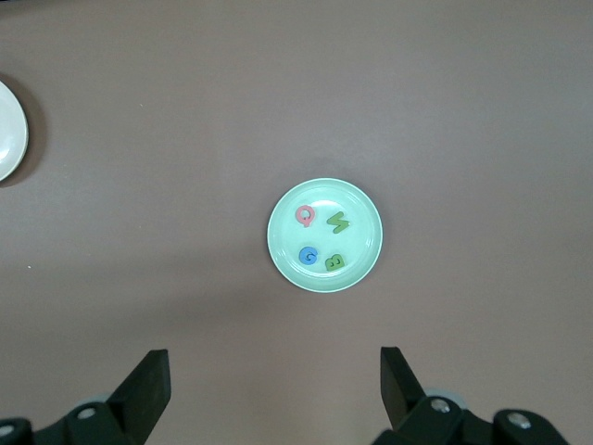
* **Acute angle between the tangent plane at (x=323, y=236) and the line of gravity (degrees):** 89 deg
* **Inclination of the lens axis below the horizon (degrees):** 85 deg
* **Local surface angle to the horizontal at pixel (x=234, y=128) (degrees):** 0 deg
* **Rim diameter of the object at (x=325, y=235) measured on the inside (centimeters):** 18.4cm
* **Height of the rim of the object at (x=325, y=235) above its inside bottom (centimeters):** 2.0cm
